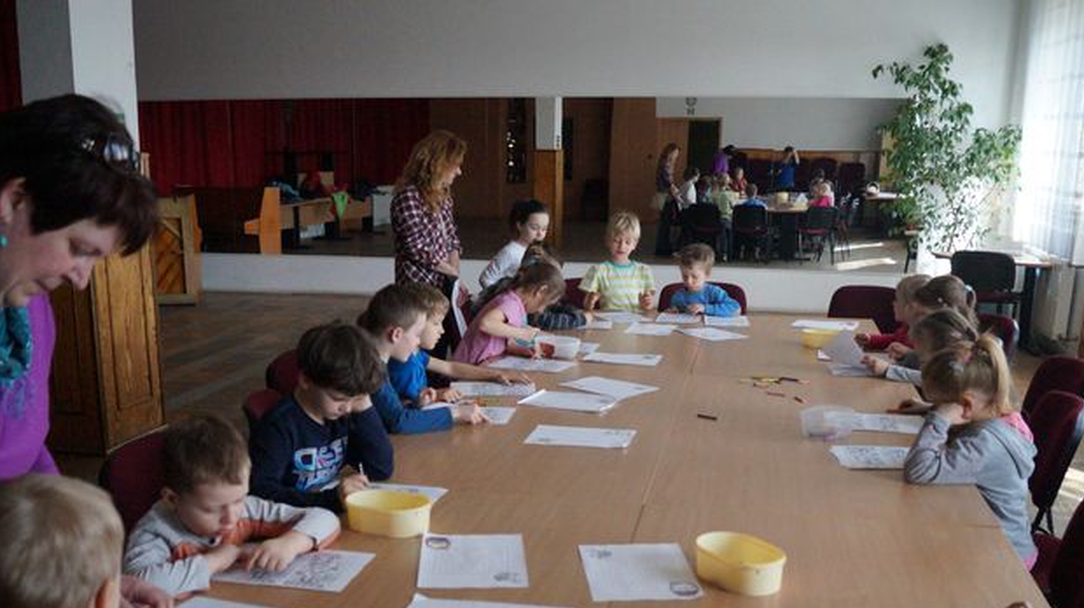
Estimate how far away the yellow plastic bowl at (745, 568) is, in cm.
209.8
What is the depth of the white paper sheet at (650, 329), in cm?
522.3
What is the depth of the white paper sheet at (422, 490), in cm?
271.7
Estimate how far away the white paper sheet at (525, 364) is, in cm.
432.4
